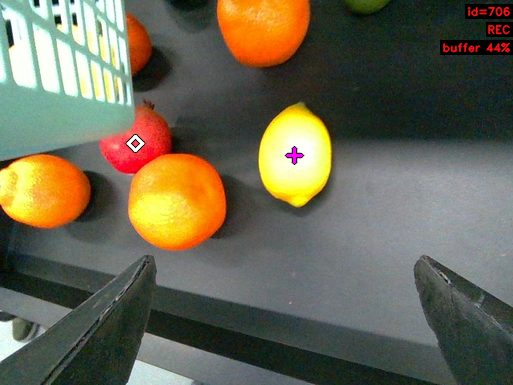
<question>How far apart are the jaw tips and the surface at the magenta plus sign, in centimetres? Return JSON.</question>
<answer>{"answer_cm": 18.1}</answer>
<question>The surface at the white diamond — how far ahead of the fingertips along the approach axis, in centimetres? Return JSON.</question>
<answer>{"answer_cm": 23.7}</answer>
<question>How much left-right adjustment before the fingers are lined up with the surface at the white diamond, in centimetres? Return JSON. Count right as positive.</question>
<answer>{"right_cm": -13.4}</answer>
